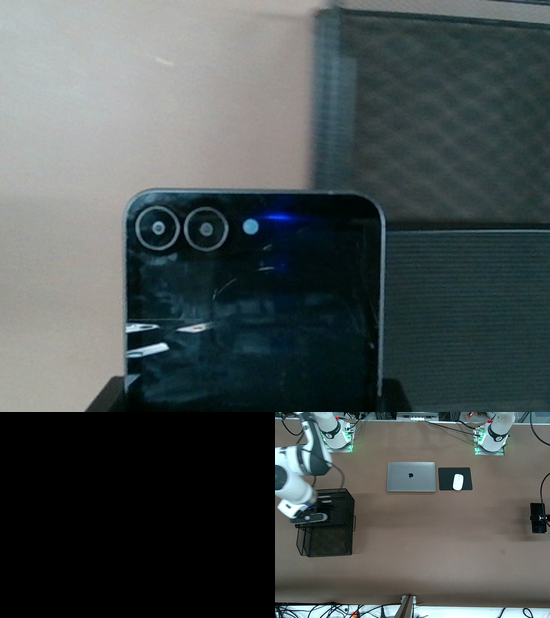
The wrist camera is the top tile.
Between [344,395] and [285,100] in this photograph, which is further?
[285,100]

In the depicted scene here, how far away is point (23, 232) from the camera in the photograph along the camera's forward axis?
1.212ft

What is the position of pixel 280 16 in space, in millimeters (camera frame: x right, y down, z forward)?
(4, -139, 363)

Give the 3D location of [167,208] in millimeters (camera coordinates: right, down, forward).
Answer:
(-30, 1, 139)

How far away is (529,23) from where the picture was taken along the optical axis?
0.376 metres

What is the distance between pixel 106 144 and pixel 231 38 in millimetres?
120

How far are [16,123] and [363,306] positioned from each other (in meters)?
0.316

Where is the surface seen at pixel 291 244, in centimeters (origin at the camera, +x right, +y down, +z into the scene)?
(0.5, 1.1, 13.9)

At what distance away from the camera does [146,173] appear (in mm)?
371

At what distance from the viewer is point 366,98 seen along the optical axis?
373 millimetres

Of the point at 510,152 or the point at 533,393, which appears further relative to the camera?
the point at 533,393

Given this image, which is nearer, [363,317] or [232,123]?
[363,317]

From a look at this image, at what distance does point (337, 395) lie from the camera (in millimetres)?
139

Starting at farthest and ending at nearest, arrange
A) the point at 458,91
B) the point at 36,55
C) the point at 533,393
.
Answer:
1. the point at 533,393
2. the point at 458,91
3. the point at 36,55

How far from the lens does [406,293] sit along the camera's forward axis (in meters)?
0.394

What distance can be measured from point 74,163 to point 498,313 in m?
0.356

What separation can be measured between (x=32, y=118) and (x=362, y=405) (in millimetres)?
320

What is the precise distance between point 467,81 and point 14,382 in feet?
1.384

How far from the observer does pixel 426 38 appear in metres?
0.370

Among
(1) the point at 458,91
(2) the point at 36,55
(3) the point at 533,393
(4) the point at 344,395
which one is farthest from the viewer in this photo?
(3) the point at 533,393

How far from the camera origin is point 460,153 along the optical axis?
0.386 m

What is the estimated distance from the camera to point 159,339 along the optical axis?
0.141 metres

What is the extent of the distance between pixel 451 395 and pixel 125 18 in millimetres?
395
